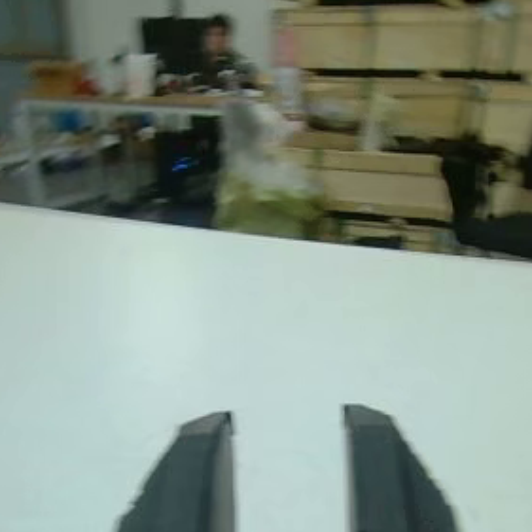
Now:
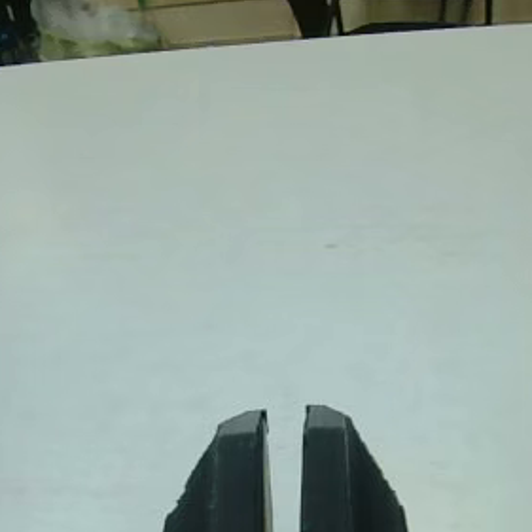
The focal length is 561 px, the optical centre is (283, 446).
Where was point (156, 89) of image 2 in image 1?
[325, 286]
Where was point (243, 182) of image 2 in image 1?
[392, 416]
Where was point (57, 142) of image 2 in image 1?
[231, 324]
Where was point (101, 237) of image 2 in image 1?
[255, 447]
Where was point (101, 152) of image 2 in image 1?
[268, 345]
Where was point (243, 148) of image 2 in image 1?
[396, 374]
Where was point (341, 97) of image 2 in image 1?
[495, 335]
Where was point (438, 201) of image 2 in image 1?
out of view
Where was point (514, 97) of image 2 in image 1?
out of view
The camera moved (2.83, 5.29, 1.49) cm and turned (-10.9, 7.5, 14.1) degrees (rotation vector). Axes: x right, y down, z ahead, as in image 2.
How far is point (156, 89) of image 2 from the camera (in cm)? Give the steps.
In image 1: (325, 286)
Lens distortion: small
With the camera's turn undone = (325, 286) rotated by (10.9, -7.5, -14.1) degrees = (195, 166)
Disparity in y = 166 − 89 = 77 px
Pixels from centre = 166 − 446 = -280 px
Depth = (focal length × move down − pixels from centre × move ahead) / disparity = (561 × 5.29 − (-280) × 1.49) / 77 = (2967.69 − (-417.2)) / 77 = 3384.89 / 77 = 44.0 cm
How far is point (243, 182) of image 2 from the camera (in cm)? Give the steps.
In image 1: (392, 416)
Lens distortion: small
With the camera's turn undone = (392, 416) rotated by (10.9, -7.5, -14.1) degrees = (296, 291)
Disparity in y = 291 − 182 = 109 px
Pixels from centre = 291 − 446 = -155 px
Depth = (focal length × move down − pixels from centre × move ahead) / disparity = (561 × 5.29 − (-155) × 1.49) / 109 = (2967.69 − (-230.95)) / 109 = 3198.64 / 109 = 29.3 cm
